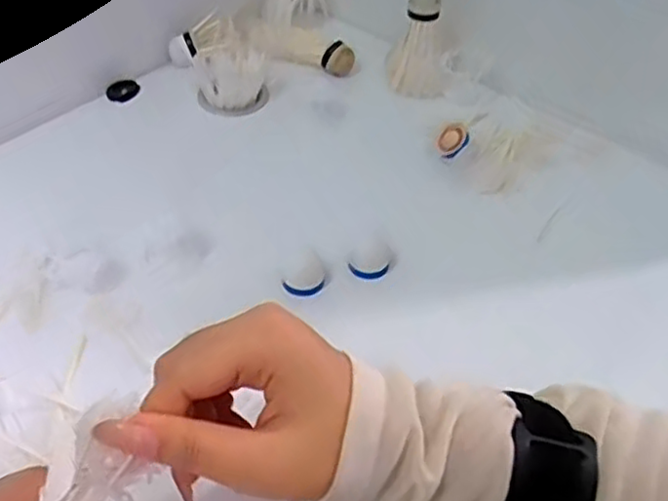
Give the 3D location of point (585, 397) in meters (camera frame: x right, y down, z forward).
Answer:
(0.111, 0.065, 0.305)

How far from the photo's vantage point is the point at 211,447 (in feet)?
0.85

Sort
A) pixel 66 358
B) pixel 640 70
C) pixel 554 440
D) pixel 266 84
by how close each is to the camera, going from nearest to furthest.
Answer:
pixel 554 440
pixel 66 358
pixel 640 70
pixel 266 84

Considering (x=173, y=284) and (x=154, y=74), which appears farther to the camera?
(x=154, y=74)

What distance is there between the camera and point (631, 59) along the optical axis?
1.671 ft

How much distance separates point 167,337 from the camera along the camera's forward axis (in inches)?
16.05

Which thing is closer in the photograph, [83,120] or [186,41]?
[83,120]

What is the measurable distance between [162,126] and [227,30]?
0.13 m

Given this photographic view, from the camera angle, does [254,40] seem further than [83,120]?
Yes

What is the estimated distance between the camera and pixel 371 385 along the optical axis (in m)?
0.29

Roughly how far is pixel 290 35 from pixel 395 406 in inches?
17.20

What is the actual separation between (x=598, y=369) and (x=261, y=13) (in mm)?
444

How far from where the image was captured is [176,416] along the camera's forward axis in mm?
262

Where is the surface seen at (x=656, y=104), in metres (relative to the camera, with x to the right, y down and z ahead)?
(0.239, -0.108, 0.515)

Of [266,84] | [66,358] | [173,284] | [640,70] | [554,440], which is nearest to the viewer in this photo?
[554,440]

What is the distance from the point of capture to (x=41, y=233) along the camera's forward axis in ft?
1.46

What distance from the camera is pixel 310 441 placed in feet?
0.86

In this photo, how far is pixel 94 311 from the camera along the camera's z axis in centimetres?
40.8

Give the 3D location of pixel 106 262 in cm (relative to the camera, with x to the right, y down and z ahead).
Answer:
(-14.1, 0.8, 42.9)

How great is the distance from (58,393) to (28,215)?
0.454ft

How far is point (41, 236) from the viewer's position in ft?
1.46

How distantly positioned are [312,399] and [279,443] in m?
0.02

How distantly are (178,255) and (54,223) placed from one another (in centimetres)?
8.7
